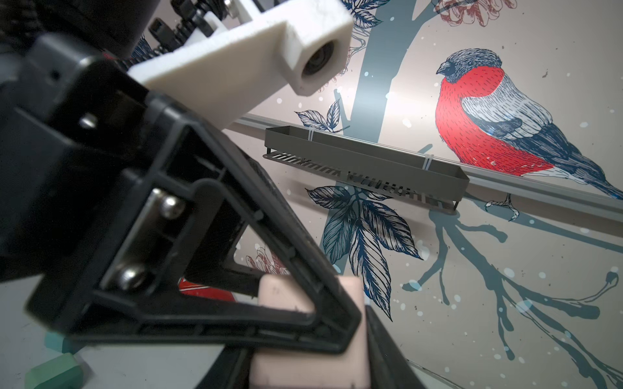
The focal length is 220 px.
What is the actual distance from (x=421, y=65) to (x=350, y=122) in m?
0.201

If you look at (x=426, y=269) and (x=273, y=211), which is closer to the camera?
(x=273, y=211)

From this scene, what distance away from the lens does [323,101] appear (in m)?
0.610

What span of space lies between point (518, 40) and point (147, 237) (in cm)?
68.8

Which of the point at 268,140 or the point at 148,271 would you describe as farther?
the point at 268,140

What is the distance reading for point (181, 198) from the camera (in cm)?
6.2

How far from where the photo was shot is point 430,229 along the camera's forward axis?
20.27 inches

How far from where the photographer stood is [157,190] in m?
0.060

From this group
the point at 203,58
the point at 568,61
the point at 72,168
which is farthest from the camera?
the point at 568,61

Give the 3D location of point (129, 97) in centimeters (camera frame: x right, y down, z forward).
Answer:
(-5.0, -2.4, 6.1)

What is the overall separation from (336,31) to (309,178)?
20.98 inches

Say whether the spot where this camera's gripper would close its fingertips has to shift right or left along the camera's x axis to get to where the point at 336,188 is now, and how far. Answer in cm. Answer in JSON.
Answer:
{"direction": "right", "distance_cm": 7.3}

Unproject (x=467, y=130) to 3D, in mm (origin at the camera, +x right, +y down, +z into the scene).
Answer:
(349, -125, 485)

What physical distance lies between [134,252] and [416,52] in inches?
25.36

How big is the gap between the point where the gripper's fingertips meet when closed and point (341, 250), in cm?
51.7

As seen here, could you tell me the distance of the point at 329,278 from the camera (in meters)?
0.070

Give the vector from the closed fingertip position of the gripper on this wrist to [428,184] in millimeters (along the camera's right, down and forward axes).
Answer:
(197, -61, 270)

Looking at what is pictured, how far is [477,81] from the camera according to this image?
47.9 centimetres

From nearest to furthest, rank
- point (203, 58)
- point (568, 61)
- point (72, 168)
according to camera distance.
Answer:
point (72, 168)
point (203, 58)
point (568, 61)

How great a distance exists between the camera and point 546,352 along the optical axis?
43.4cm

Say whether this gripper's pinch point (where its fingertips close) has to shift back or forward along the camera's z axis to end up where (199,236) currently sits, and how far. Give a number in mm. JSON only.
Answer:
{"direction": "back", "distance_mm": 22}

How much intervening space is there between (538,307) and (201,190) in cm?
65.7

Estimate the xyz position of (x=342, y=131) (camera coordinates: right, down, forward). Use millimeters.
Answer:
(85, -152, 592)

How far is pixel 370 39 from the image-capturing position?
564 mm

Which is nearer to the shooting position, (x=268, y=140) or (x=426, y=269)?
(x=268, y=140)

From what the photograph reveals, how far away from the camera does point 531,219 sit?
0.444 m
